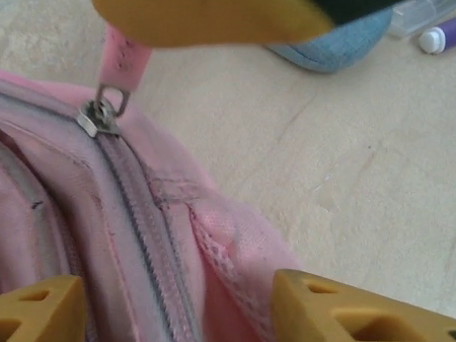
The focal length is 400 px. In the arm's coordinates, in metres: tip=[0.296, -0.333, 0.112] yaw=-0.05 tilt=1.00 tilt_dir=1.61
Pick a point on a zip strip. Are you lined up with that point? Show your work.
Zip strip: pixel (145, 238)
Where the gripper would land, going straight down: (174, 288)
Offset right in the picture ≈ -0.004 m
Offset up in the picture ≈ 0.008 m
Picture right, in the arm's axes = (cos(yaw), sin(yaw)) = (cos(-0.05), sin(-0.05)) = (0.999, -0.050)
Picture up, in the arm's axes = (-sin(yaw), cos(yaw)) = (0.050, 0.999)
Move = offset right * picture right + offset up * picture up = -0.004 * (0.999, -0.050) + 0.008 * (0.050, 0.999) = (-0.004, 0.008) m
Target = tip + move = (0.296, -0.333) + (-0.004, 0.008) = (0.292, -0.325) m
Distance to move = sqrt((-0.004)^2 + 0.008^2) = 0.009 m
Lined up (within 0.02 m)? 0.009 < 0.02, so yes
